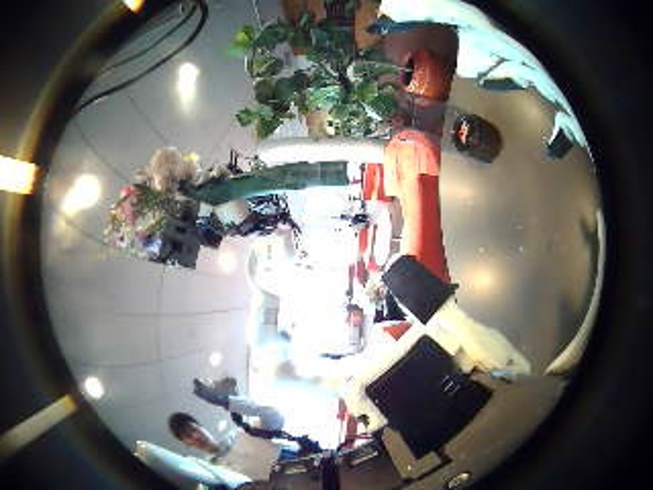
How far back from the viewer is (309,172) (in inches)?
6.67

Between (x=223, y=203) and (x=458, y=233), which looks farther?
(x=458, y=233)

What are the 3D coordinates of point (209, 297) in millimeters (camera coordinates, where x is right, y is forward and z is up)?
(-1620, 1832, -801)

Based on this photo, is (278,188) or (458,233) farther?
(458,233)

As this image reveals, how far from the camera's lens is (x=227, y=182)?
0.179 m

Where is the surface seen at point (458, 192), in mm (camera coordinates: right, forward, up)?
(441, 381, 157)

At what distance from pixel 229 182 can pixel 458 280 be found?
23.93 inches

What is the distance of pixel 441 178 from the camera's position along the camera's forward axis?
0.467 m

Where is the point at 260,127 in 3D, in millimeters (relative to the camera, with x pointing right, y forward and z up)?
(-579, 1179, 1068)

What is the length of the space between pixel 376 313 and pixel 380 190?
2.300 metres

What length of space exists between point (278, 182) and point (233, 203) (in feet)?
0.256

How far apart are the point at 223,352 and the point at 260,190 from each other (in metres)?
3.121

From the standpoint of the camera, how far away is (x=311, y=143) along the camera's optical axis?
2.475 m

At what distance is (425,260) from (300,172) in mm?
981

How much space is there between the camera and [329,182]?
0.168m

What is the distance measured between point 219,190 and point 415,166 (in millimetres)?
1697

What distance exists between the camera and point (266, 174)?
17.5 centimetres

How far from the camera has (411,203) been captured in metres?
0.990

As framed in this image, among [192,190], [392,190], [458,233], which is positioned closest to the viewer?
[192,190]

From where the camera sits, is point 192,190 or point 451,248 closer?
point 192,190

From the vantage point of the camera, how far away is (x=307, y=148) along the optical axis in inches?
98.23

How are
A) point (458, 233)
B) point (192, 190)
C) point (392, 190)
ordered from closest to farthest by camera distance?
point (192, 190) < point (458, 233) < point (392, 190)

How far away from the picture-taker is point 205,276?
5.803 ft
